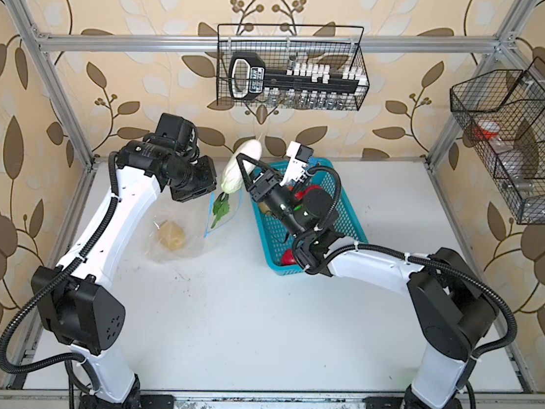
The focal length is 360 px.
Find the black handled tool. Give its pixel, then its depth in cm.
(248, 78), 85.3 cm
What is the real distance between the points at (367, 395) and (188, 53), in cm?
93.1
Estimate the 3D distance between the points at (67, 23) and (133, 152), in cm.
57.8
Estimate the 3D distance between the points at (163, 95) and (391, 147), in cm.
77.0
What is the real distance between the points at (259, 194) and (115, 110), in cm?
65.3
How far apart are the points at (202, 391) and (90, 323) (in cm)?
43.5
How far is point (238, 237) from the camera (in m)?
1.03
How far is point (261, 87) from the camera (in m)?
0.87
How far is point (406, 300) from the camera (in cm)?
49.9
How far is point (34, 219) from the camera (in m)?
0.96
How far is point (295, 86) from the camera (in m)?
0.86
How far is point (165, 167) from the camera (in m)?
0.56
